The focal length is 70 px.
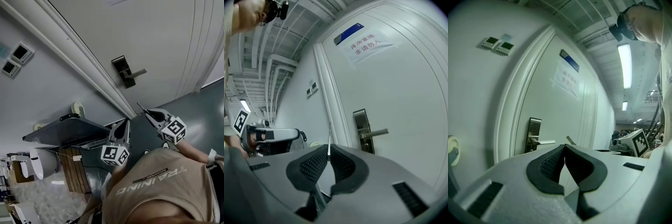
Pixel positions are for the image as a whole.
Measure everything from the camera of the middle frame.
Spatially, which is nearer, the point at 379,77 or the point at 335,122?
the point at 379,77

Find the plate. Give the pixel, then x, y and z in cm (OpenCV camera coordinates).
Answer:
[362, 124], at (14.3, 7.0, 35.0)

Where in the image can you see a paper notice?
(365, 43)

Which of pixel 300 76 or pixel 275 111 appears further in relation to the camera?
pixel 275 111

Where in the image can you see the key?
(329, 139)

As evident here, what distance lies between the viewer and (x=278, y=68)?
2.654ft

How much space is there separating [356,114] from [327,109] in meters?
0.20

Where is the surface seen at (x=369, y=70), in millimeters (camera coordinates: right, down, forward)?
(193, -233, 321)

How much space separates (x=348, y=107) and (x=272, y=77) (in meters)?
1.74

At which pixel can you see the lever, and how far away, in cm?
(376, 133), 26.2 cm

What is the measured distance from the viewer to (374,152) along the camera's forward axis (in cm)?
30.7

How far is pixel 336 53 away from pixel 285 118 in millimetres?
1677

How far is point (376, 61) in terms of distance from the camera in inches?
11.49

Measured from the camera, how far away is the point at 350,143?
39.6 cm

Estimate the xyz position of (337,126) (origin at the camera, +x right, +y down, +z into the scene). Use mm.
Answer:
(11, 97, 433)

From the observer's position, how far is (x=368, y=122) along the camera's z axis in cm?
33.3

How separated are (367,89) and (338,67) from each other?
0.28 metres

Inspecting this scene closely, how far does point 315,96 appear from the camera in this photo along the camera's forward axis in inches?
23.33

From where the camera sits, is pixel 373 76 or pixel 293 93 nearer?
pixel 373 76

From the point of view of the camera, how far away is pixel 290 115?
1.12 m

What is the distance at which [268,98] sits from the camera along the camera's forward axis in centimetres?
151.2
